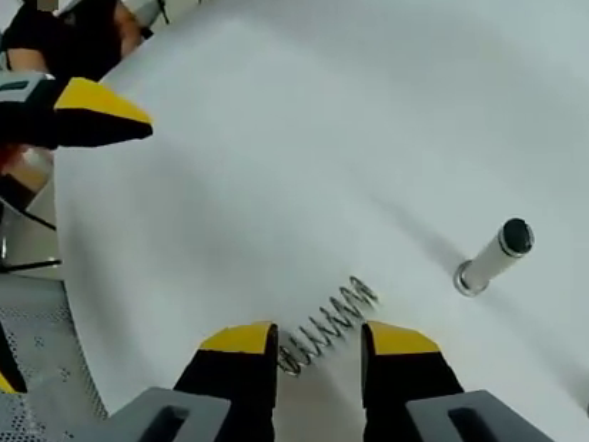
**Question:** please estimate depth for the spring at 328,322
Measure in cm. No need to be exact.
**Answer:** 13 centimeters

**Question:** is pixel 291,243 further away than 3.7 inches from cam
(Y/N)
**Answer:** Y

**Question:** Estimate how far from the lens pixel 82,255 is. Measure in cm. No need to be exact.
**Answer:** 19 centimeters

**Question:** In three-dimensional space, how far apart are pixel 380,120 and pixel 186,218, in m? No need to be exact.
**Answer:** 0.13 meters

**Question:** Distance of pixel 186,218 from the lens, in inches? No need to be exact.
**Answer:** 7 inches

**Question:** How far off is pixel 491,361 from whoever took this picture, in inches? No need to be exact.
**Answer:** 4 inches

